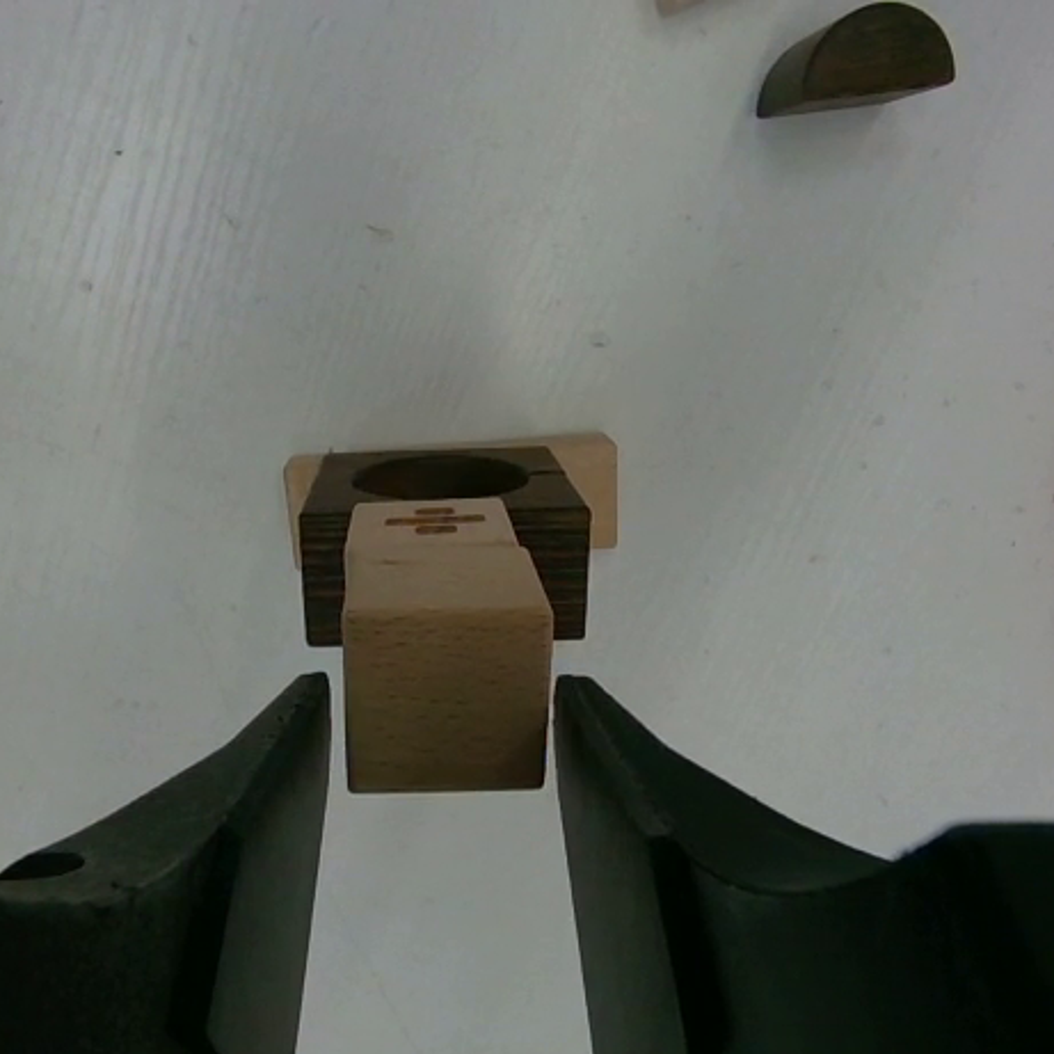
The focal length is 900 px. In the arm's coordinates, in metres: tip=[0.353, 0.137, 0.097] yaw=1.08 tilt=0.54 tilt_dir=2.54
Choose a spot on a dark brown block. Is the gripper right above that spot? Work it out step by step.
Dark brown block: pixel (547, 513)
Spot straight below the gripper: (448, 671)
Error right in the image ≈ 0.022 m
Error up in the image ≈ 0.015 m
Image right, in the arm's axes = (cos(yaw), sin(yaw)) = (cos(1.08), sin(1.08)) = (0.471, 0.882)
Image up, in the arm's axes = (-sin(yaw), cos(yaw)) = (-0.882, 0.471)
Move = error right * image right + error up * image up = 0.022 * (0.471, 0.882) + 0.015 * (-0.882, 0.471) = (-0.003, 0.026) m
Goal = tip + move = (0.353, 0.137) + (-0.003, 0.026) = (0.350, 0.163) m
Distance to move = sqrt((-0.003)^2 + 0.026^2) = 0.026 m
Lined up (within 0.02 m)? 0.026 >= 0.02, so no
